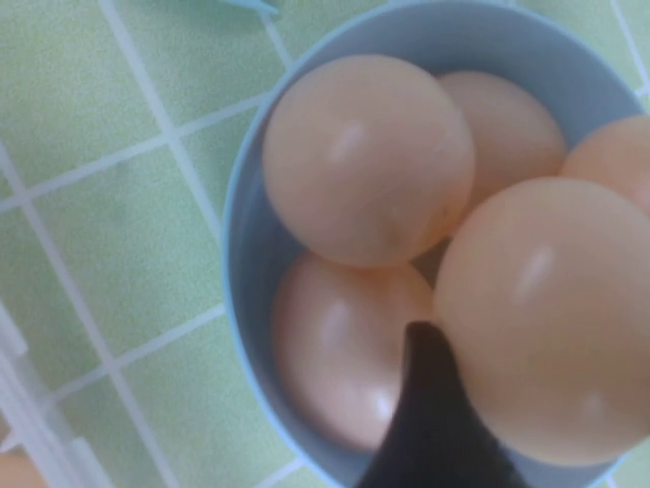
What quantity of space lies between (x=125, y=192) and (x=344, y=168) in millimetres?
78

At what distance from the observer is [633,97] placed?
0.495 feet

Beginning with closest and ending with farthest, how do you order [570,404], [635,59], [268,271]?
[570,404] → [268,271] → [635,59]

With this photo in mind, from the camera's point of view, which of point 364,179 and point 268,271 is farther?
point 268,271

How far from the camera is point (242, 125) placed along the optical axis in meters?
0.178

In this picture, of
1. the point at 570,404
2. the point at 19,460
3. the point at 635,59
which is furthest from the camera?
the point at 635,59

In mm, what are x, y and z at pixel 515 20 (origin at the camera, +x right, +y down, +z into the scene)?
(48, -55, 149)

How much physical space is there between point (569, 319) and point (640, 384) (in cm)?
1.4

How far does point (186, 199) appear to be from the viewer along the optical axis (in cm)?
17.2

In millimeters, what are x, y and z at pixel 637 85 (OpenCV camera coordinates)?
(114, -59, 219)

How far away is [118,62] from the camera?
0.170m

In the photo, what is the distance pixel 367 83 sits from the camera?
0.117 meters

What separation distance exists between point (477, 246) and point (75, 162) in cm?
11.0

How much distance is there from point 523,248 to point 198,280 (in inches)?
3.80

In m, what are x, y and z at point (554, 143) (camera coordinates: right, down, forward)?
(0.058, -0.026, 0.152)

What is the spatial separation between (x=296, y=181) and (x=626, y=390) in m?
0.067

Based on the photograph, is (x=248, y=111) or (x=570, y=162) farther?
(x=248, y=111)

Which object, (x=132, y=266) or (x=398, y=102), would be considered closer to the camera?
(x=398, y=102)

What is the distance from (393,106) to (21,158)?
102 mm

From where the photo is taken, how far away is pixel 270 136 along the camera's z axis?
0.124 meters

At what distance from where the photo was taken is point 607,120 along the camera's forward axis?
0.157 m

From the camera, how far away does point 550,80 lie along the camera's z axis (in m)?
0.159

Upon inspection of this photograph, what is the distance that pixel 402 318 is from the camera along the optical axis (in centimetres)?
13.7
